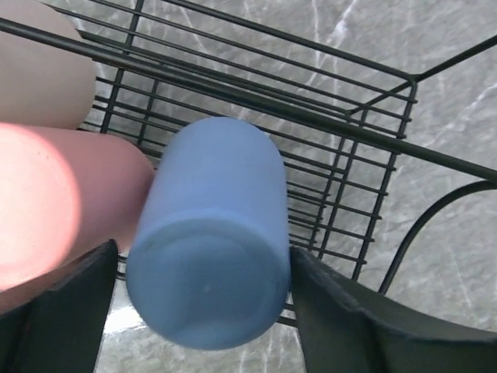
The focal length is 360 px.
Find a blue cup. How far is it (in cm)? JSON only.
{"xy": [209, 230], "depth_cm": 12.3}
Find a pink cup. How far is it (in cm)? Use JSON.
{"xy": [6, 203], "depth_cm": 12.3}
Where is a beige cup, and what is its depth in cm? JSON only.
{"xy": [10, 63], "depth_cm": 16.1}
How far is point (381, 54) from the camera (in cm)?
39.4
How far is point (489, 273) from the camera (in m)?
0.417
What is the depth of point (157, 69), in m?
0.148
